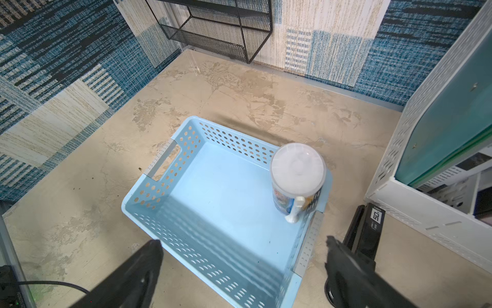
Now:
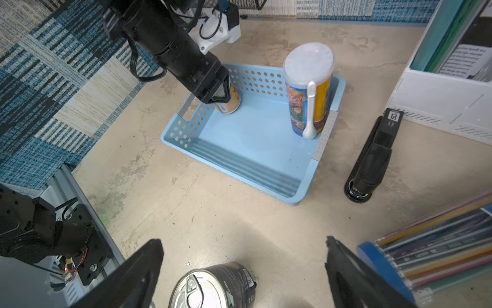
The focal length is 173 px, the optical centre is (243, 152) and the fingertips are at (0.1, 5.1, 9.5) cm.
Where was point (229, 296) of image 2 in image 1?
out of view
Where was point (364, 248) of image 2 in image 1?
out of view
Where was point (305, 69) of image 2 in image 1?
[293, 174]
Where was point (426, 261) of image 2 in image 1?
out of view
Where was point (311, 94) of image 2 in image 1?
[298, 205]
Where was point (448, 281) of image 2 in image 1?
out of view
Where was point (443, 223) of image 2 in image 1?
out of view
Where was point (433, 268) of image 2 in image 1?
out of view
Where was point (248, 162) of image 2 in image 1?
[223, 237]
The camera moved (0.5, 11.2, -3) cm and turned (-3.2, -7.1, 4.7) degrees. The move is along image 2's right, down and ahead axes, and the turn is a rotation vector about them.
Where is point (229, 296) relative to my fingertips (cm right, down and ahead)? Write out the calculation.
In image 1: out of view, so can't triangulate
Depth by eye ≈ 18.8 cm
Right of the camera ≈ -1.5 cm
Down from the camera ≈ 14.7 cm
From the fingertips = (right, down, depth) - fingertips = (-1.5, 14.7, 18.8) - (0.1, 5.1, 9.5) = (-1.6, 9.6, 9.3) cm
Between the fingers? no
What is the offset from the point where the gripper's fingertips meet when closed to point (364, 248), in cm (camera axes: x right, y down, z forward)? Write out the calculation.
In image 1: out of view, so can't triangulate
Depth by eye ≈ 21.0 cm
Right of the camera ≈ 14.8 cm
Down from the camera ≈ 10.8 cm
From the fingertips = (right, down, depth) - fingertips = (14.8, 10.8, 21.0) - (0.1, 5.1, 9.5) = (14.7, 5.7, 11.5) cm
Between the fingers? no
